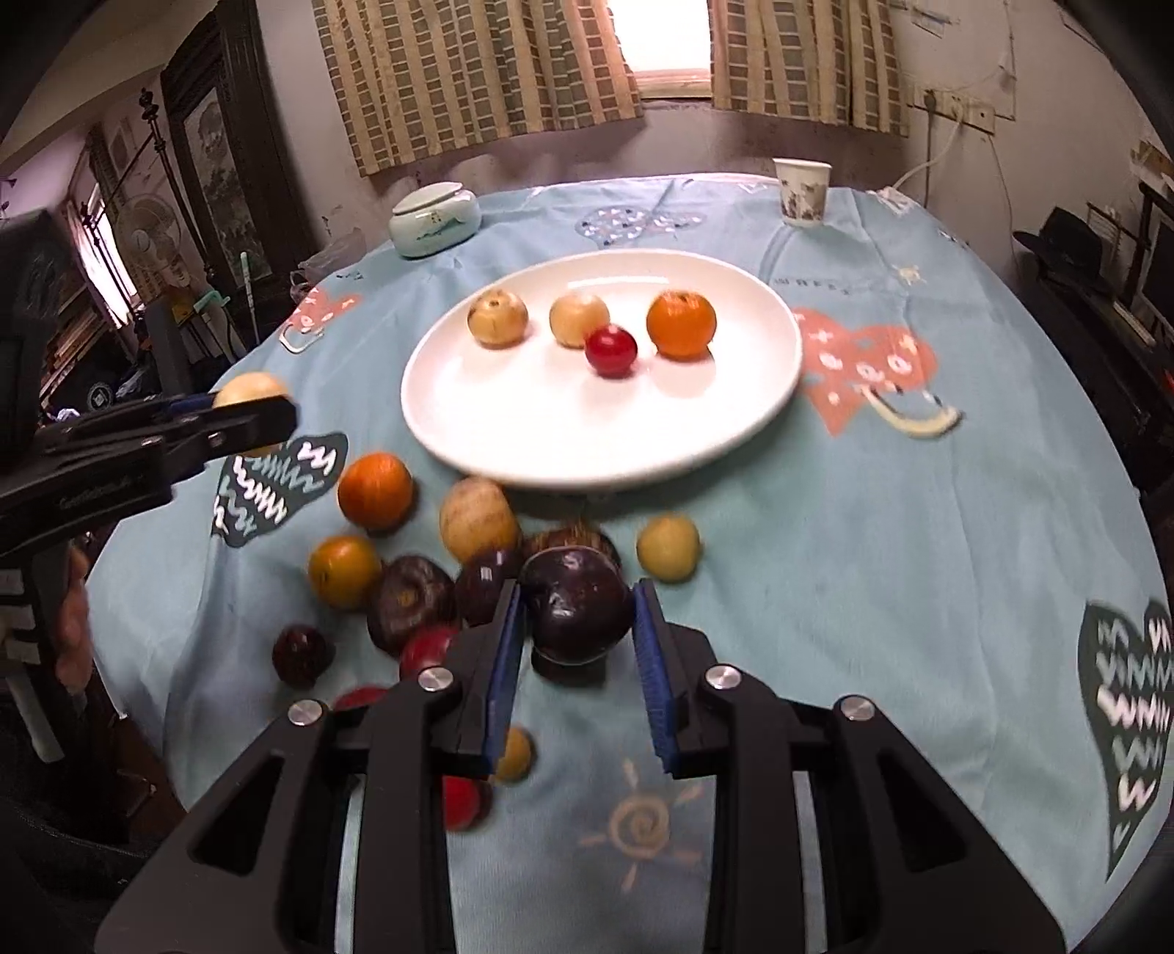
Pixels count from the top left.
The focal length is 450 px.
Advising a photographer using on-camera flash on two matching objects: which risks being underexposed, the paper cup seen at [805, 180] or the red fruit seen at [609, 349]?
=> the paper cup
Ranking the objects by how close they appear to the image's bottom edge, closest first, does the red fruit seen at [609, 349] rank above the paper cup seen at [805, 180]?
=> yes
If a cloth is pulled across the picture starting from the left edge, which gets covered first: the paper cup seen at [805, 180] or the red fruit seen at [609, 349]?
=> the red fruit
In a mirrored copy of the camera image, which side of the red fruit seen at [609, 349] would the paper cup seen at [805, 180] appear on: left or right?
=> left
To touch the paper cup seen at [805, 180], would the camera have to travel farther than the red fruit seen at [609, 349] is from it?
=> yes
